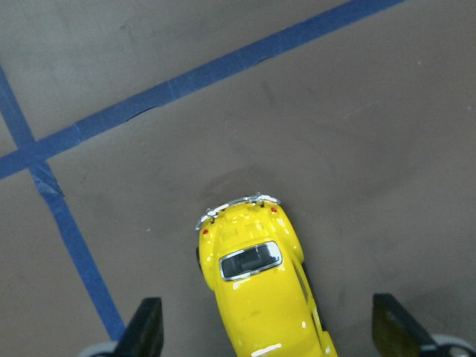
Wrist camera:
For the fingertips to meet the yellow beetle car, what sideways, vertical and forward/back shift is required?
Options: 0.8 cm left, 2.7 cm up and 1.0 cm back | 0.8 cm left, 2.7 cm down and 1.0 cm back
Answer:
0.8 cm left, 2.7 cm up and 1.0 cm back
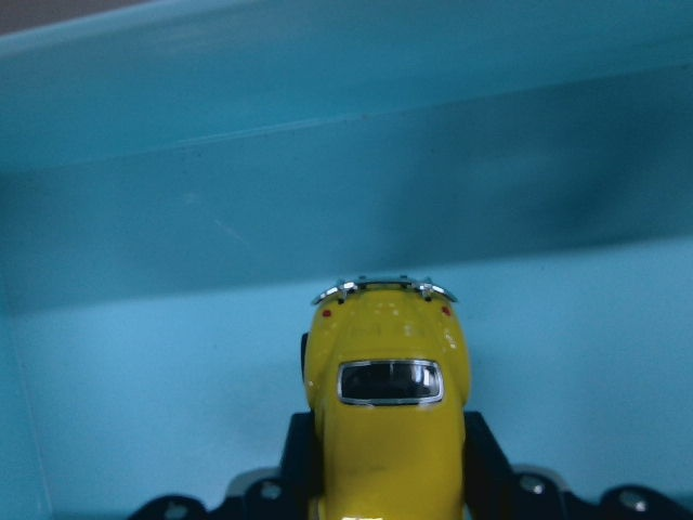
For the fingertips to meet the yellow beetle car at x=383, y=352, what sideways, vertical and forward/back shift is required?
Options: 0.3 cm left, 3.6 cm up and 2.2 cm back | 0.3 cm left, 3.6 cm down and 2.2 cm back
Answer:
0.3 cm left, 3.6 cm up and 2.2 cm back
